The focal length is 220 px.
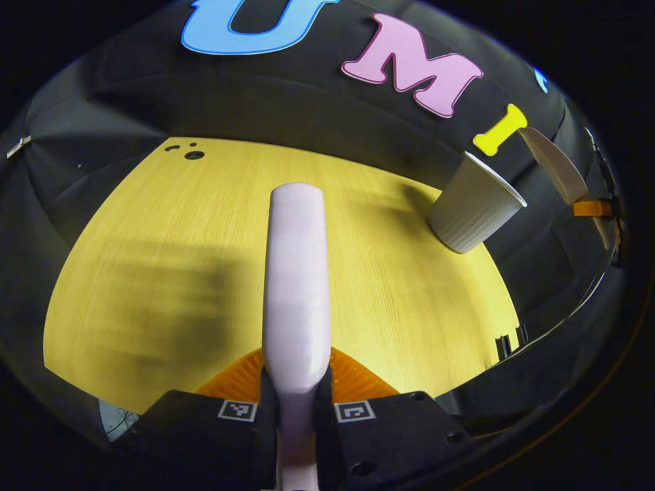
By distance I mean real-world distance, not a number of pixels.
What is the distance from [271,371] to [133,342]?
0.702ft

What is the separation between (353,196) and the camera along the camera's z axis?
47.6cm

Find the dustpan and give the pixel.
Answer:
(555,168)

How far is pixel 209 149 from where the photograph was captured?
43.8 cm

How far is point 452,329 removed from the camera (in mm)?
326

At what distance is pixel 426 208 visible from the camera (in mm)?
573

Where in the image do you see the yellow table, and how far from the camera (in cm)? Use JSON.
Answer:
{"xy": [165, 273], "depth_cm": 22.6}

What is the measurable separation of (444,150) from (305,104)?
41.6 cm

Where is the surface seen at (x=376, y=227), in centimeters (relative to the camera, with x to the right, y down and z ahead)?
(10.0, -4.1, 42.9)

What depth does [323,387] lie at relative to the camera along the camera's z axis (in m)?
0.082

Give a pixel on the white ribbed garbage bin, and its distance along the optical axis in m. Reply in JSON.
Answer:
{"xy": [474, 204], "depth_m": 0.385}

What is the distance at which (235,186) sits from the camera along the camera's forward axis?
0.373m

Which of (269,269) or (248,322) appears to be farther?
(248,322)

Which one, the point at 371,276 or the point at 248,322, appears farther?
the point at 371,276

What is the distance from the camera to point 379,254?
1.249 ft

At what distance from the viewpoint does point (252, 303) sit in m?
0.247

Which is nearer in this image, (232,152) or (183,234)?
(183,234)

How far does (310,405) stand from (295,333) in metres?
0.046

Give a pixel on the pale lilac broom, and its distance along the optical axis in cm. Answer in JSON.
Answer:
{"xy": [295, 273], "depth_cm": 11.0}

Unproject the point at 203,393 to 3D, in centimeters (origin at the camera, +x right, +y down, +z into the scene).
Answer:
(-5.2, 7.6, 6.4)

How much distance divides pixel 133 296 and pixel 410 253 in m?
0.470
